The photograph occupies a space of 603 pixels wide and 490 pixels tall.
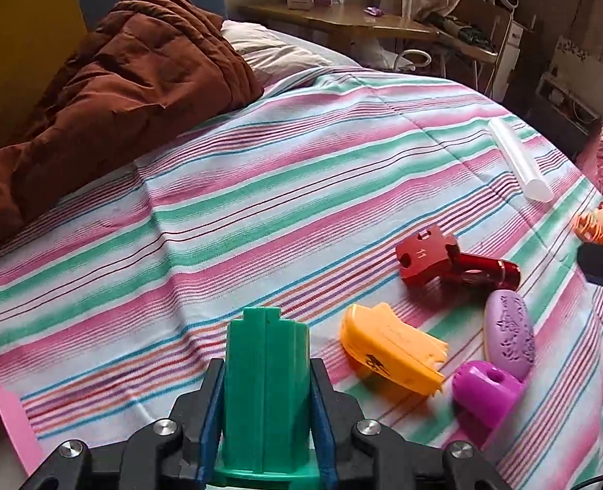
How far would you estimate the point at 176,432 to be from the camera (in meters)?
0.065

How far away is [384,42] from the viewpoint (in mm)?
871

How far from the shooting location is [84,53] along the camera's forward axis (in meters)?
0.334

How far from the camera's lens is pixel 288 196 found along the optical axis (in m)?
0.263

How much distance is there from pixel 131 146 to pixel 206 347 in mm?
219

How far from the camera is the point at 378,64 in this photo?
859 millimetres

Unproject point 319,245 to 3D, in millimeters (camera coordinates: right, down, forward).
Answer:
(14, 1, 233)

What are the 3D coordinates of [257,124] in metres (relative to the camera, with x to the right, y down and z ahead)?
(-0.043, -0.130, 0.319)

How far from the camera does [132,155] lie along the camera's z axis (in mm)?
275

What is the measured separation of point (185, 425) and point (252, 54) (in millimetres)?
532

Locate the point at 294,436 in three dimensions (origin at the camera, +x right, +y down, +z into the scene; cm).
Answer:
(-0.1, 5.8, 8.4)

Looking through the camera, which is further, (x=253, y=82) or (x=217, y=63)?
(x=253, y=82)

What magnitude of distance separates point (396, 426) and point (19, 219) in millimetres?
344

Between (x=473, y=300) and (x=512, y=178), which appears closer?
(x=473, y=300)

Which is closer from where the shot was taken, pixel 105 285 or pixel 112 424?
pixel 112 424

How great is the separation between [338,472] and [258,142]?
0.298 meters

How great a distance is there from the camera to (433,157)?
32.9 cm

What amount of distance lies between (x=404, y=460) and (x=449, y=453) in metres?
0.014

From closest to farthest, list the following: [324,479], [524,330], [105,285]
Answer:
1. [324,479]
2. [524,330]
3. [105,285]

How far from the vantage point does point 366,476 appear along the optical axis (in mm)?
59

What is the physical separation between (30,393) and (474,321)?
31.3 cm

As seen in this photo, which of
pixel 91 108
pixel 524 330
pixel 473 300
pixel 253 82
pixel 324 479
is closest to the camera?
pixel 324 479

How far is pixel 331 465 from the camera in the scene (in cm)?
6.3
